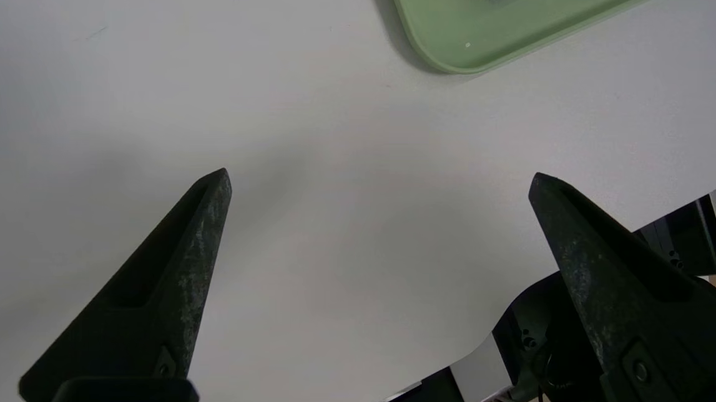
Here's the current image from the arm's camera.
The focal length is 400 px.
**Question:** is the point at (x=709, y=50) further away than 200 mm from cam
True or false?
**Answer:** true

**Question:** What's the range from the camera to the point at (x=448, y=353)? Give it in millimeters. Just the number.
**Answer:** 262

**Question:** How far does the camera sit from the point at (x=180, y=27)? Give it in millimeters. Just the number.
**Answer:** 204

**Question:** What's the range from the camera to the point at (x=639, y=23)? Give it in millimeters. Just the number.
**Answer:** 256

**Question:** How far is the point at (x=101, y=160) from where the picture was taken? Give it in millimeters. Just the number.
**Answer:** 205

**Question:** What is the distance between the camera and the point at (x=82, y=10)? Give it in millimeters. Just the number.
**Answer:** 194

